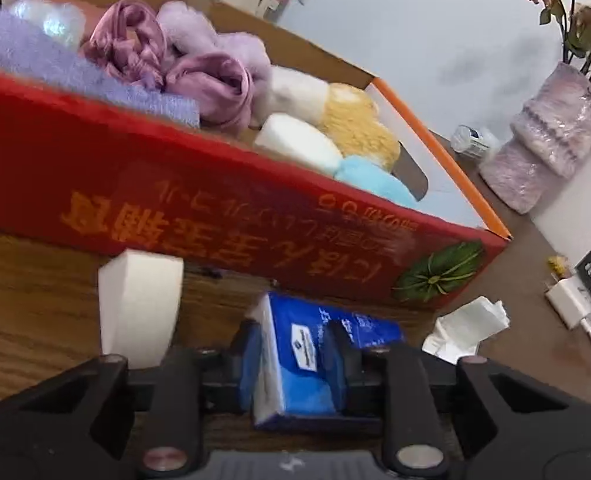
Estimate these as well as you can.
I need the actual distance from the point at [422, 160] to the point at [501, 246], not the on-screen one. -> approximately 10.7 centimeters
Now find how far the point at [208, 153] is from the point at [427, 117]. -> approximately 90.6 centimeters
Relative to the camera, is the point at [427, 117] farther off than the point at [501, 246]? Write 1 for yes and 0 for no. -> 1
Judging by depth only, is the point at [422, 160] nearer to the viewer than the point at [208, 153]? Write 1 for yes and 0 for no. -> 0
